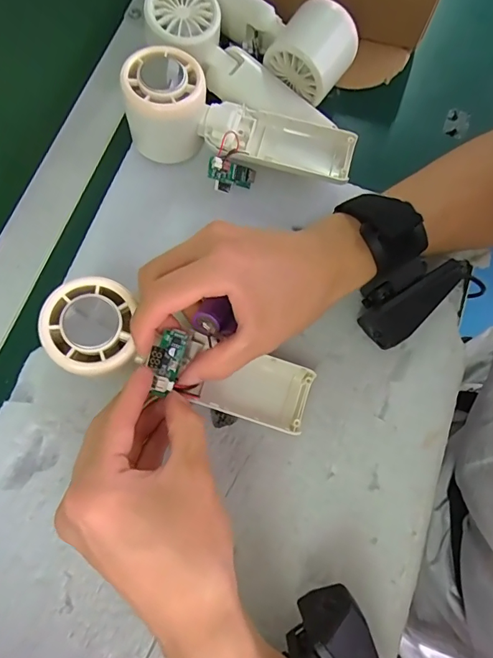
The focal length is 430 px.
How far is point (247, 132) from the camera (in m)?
0.289
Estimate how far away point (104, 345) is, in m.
0.248
